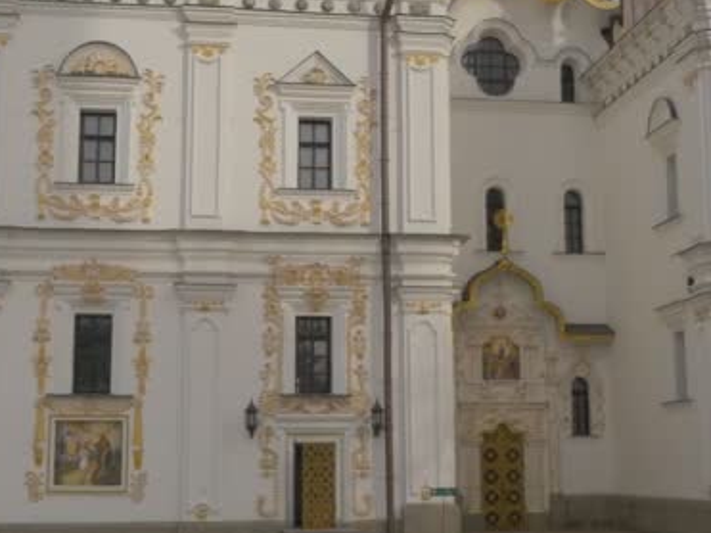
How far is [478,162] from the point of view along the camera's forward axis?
29.2m

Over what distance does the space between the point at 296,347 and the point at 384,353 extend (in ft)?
5.08

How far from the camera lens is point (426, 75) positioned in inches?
943

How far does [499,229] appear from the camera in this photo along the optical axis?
28.9 meters

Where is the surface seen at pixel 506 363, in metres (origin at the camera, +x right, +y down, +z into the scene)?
(3.22, 2.06, 28.07)

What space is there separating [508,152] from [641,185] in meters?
3.25

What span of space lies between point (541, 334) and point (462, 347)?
5.92 feet

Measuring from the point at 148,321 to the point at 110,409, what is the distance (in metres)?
1.62

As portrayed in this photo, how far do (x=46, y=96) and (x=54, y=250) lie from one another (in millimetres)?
2742

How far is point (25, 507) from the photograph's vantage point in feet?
72.2

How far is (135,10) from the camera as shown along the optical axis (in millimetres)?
23587

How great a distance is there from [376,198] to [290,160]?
5.52 ft

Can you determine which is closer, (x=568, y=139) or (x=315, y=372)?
(x=315, y=372)

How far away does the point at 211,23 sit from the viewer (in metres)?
23.6

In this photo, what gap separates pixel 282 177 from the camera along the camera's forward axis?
23.5 m

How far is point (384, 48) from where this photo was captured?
23.9 m

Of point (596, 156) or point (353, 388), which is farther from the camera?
point (596, 156)

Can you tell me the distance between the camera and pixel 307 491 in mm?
22799

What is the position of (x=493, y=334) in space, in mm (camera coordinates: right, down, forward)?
(2938, 1448, 28126)

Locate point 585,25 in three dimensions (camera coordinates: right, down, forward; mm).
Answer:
(5346, -5591, 30571)
